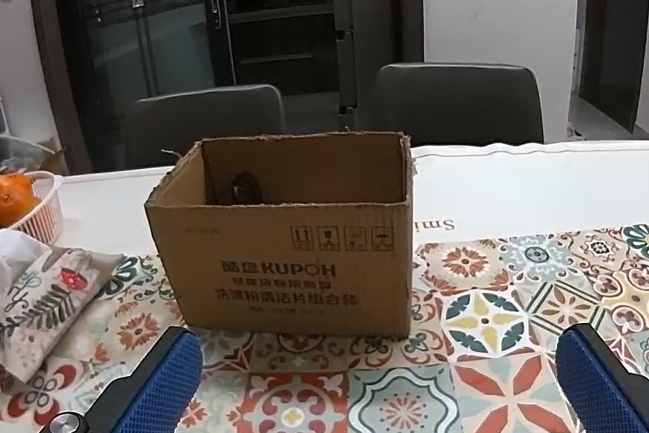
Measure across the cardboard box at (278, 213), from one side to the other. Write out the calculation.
Real span ~ 20.3 cm
Opposite edges: (275, 331), (281, 136)
Apparent span = sqrt((281 - 275)**2 + (331 - 136)**2) = 195 px
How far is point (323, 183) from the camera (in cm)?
48.7
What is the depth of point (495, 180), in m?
0.680
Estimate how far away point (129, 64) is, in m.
1.554
